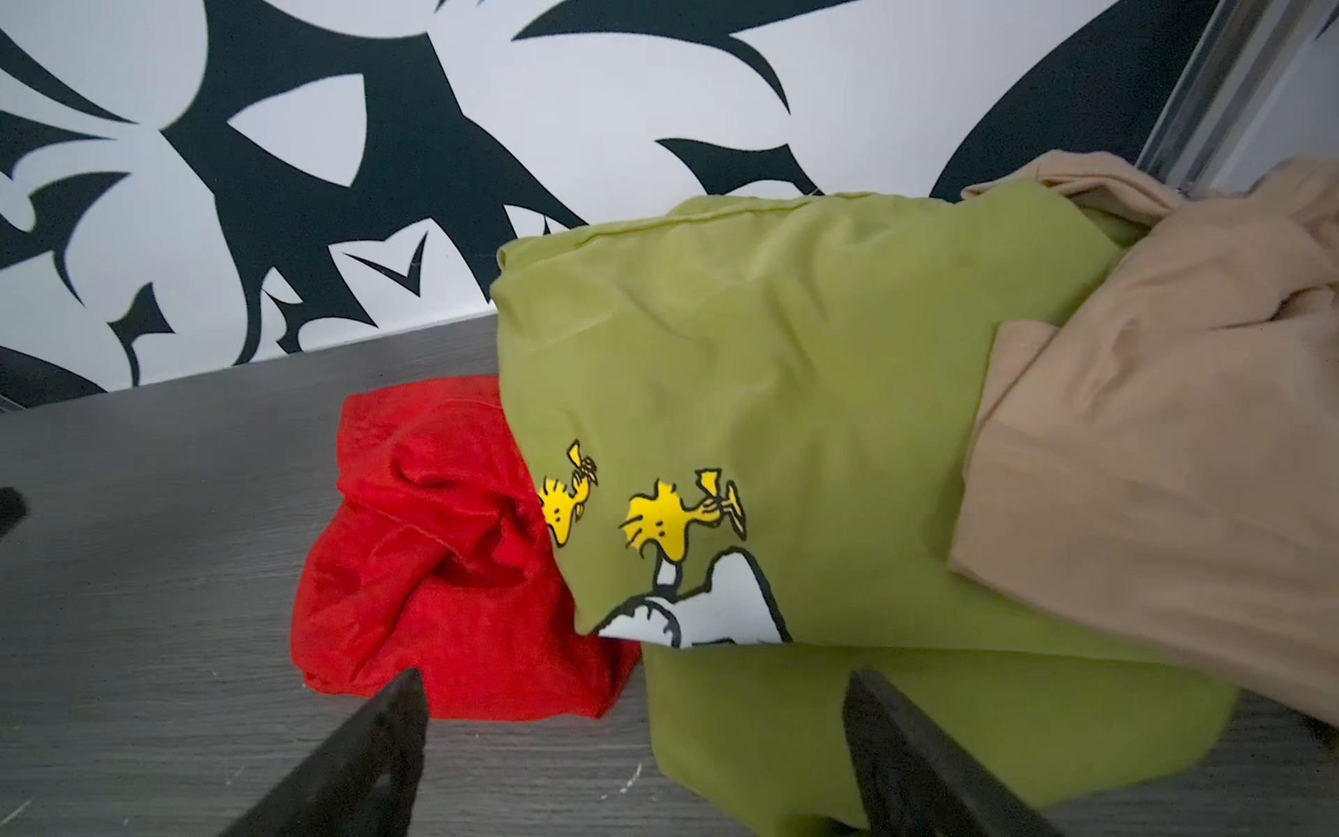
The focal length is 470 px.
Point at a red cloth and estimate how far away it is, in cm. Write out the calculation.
Position in the image: (429, 585)
Opposite edges: (465, 378), (465, 718)
Size in pixels = 718 − 378 = 340 px
Physical size ≈ 16.3 cm
Depth = focal length × physical size / size in pixels = 470 × 16.3 / 340 = 22.5 cm
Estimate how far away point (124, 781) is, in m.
0.245
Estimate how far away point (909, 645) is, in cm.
14.9
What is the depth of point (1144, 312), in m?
0.166
